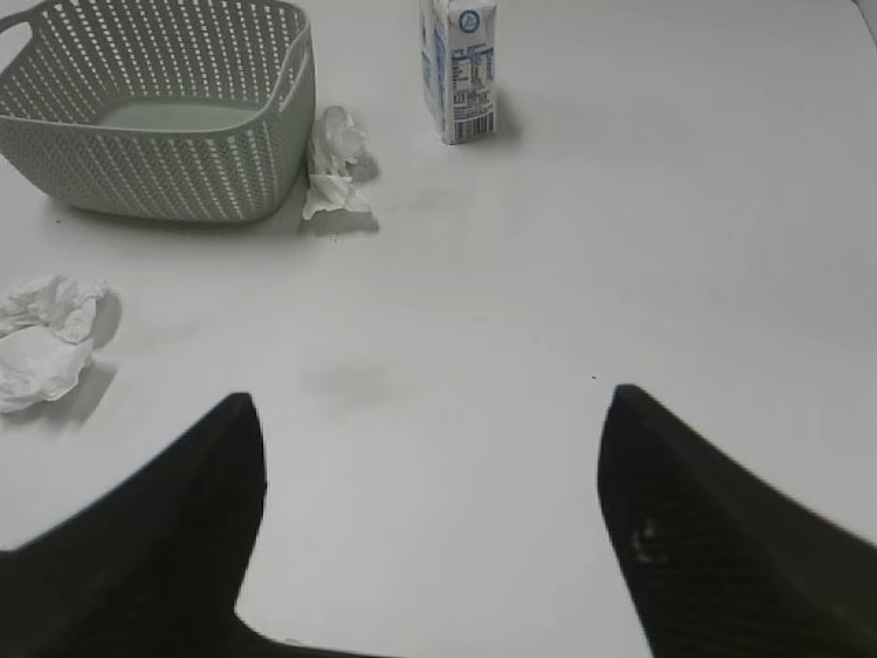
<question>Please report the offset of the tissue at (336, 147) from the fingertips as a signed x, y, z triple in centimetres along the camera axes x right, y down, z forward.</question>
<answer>-7.2, -13.4, 34.6</answer>
